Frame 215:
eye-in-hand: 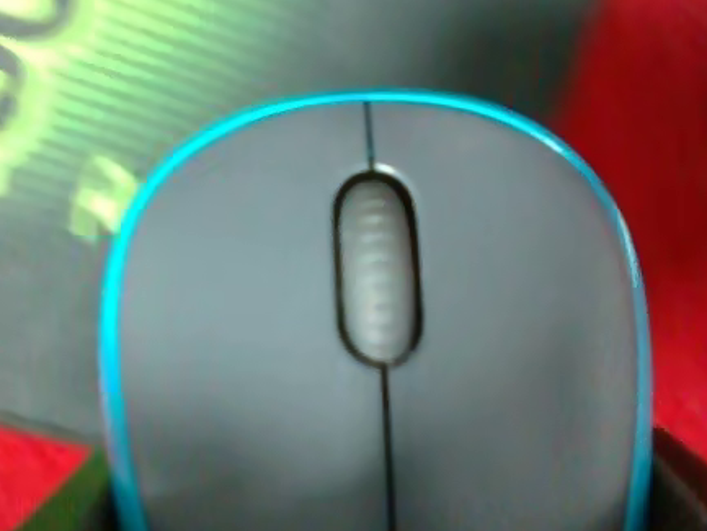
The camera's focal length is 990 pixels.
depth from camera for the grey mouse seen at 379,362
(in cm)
9.7
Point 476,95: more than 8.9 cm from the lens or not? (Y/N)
Y
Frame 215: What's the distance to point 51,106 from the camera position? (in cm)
21.1
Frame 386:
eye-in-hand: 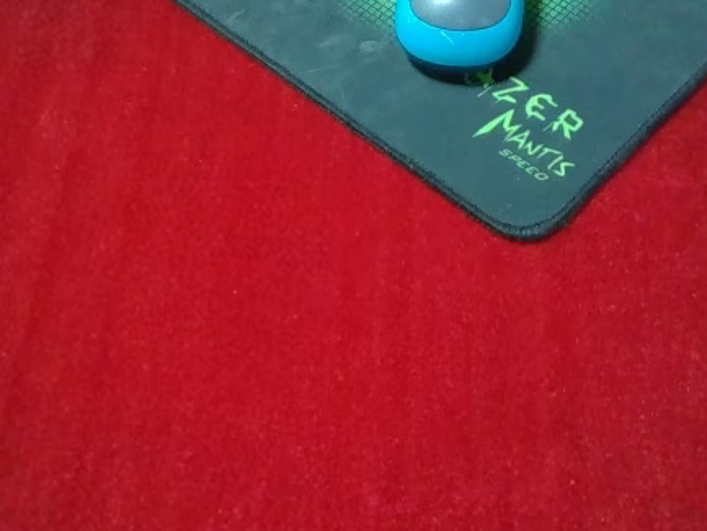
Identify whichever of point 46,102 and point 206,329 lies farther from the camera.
point 46,102
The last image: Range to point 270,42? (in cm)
45.3
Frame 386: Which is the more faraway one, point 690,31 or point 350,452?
point 690,31
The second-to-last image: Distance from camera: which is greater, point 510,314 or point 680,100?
point 680,100
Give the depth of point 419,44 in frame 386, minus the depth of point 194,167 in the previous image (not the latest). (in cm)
32.2
